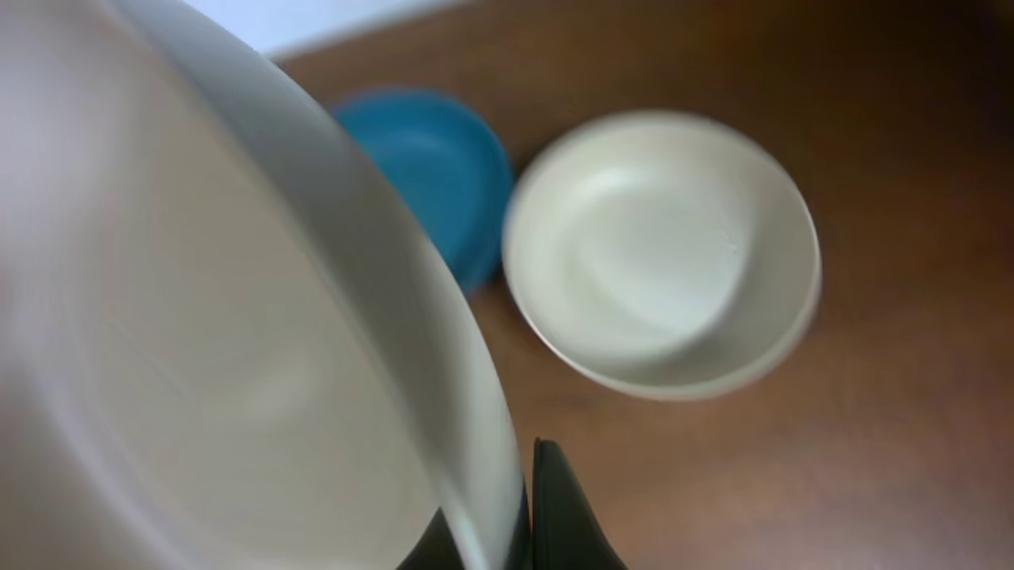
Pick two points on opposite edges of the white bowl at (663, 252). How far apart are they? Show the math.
Actual span ≈ 20.9 cm
Edge pixels: (504, 254), (818, 254)
Span in pixels = 818 - 504 = 314 px
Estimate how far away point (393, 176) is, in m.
0.454
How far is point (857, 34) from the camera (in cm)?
44.5
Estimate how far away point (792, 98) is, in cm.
43.0
